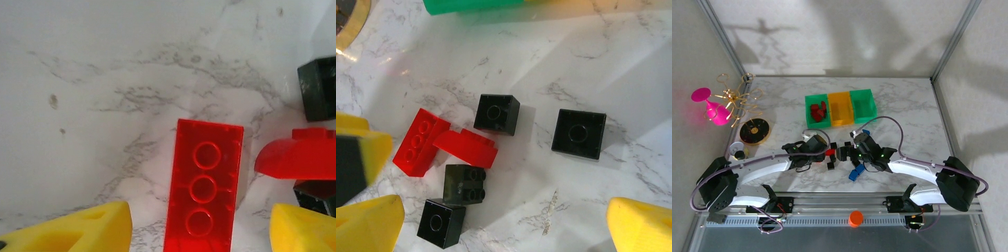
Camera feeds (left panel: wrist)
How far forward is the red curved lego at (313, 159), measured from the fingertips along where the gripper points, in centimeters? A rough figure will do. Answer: 3 centimeters.
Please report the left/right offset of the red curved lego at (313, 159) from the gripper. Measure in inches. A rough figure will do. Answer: Right 2 inches.
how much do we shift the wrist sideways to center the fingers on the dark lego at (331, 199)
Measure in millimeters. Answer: Right 60 millimeters.
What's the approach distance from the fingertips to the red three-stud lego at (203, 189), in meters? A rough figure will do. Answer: 0.03 meters.
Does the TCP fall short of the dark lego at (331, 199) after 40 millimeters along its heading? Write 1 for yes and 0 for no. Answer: 0
